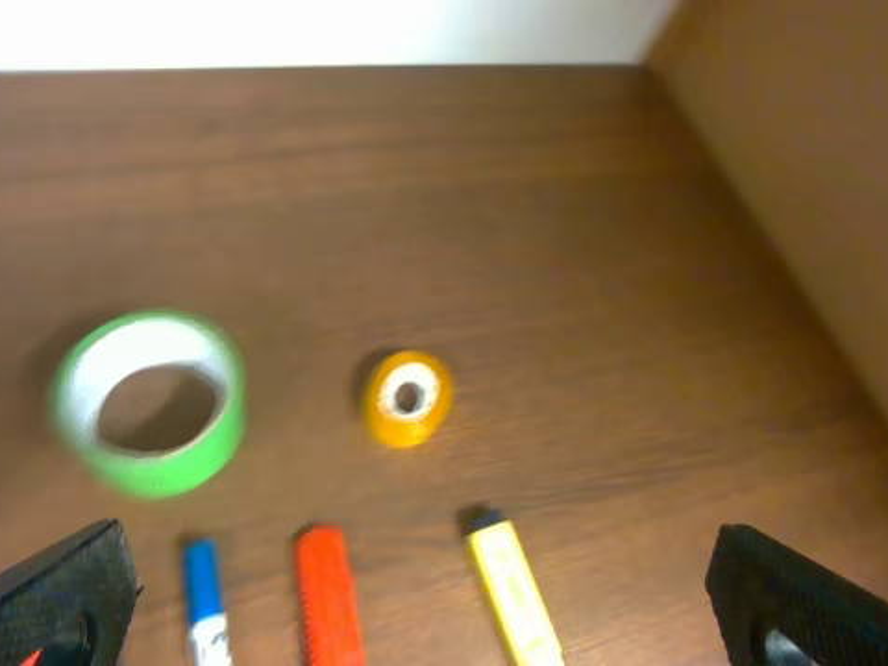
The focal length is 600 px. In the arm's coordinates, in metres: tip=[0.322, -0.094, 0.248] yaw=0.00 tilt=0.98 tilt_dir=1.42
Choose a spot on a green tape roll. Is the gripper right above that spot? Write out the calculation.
Green tape roll: at (154, 339)
Where the gripper would land: (319, 641)
Gap right in the image ≈ -0.109 m
Gap up in the image ≈ 0.148 m
Image right, in the arm's axes = (cos(yaw), sin(yaw)) = (cos(0.00), sin(0.00)) = (1.000, 0.000)
Image up, in the arm's axes = (-sin(yaw), cos(yaw)) = (0.000, 1.000)
Move = gap right × image right + gap up × image up = -0.109 × (1.000, 0.000) + 0.148 × (0.000, 1.000) = (-0.109, 0.148) m
Goal = tip + move = (0.322, -0.094) + (-0.109, 0.148) = (0.213, 0.054) m
Distance to move = √((-0.109)² + 0.148²) = 0.184 m
Lined up (within 0.02 m)? 0.184 ≥ 0.02, so no
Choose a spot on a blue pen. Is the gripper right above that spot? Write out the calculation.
Blue pen: at (206, 613)
Where the gripper would land: (319, 641)
Gap right in the image ≈ -0.057 m
Gap up in the image ≈ 0.011 m
Image right, in the arm's axes = (cos(yaw), sin(yaw)) = (cos(0.00), sin(0.00)) = (1.000, 0.000)
Image up, in the arm's axes = (-sin(yaw), cos(yaw)) = (0.000, 1.000)
Move = gap right × image right + gap up × image up = -0.057 × (1.000, 0.000) + 0.011 × (0.000, 1.000) = (-0.057, 0.011) m
Goal = tip + move = (0.322, -0.094) + (-0.057, 0.011) = (0.265, -0.083) m
Distance to move = √((-0.057)² + 0.011²) = 0.058 m
Lined up (within 0.02 m)? 0.058 ≥ 0.02, so no
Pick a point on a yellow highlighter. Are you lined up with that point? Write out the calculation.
Yellow highlighter: at (511, 602)
Where the gripper would land: (319, 641)
Gap right in the image ≈ 0.104 m
Gap up in the image ≈ 0.022 m
Image right, in the arm's axes = (cos(yaw), sin(yaw)) = (cos(0.00), sin(0.00)) = (1.000, 0.000)
Image up, in the arm's axes = (-sin(yaw), cos(yaw)) = (0.000, 1.000)
Move = gap right × image right + gap up × image up = 0.104 × (1.000, 0.000) + 0.022 × (0.000, 1.000) = (0.104, 0.022) m
Goal = tip + move = (0.322, -0.094) + (0.104, 0.022) = (0.426, -0.072) m
Distance to move = √(0.104² + 0.022²) = 0.106 m
Lined up (within 0.02 m)? 0.106 ≥ 0.02, so no
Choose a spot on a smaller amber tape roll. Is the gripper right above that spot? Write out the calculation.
Smaller amber tape roll: at (407, 391)
Where the gripper would land: (319, 641)
Gap right in the image ≈ 0.043 m
Gap up in the image ≈ 0.148 m
Image right, in the arm's axes = (cos(yaw), sin(yaw)) = (cos(0.00), sin(0.00)) = (1.000, 0.000)
Image up, in the arm's axes = (-sin(yaw), cos(yaw)) = (0.000, 1.000)
Move = gap right × image right + gap up × image up = 0.043 × (1.000, 0.000) + 0.148 × (0.000, 1.000) = (0.043, 0.148) m
Goal = tip + move = (0.322, -0.094) + (0.043, 0.148) = (0.365, 0.054) m
Distance to move = √(0.043² + 0.148²) = 0.154 m
Lined up (within 0.02 m)? 0.154 ≥ 0.02, so no
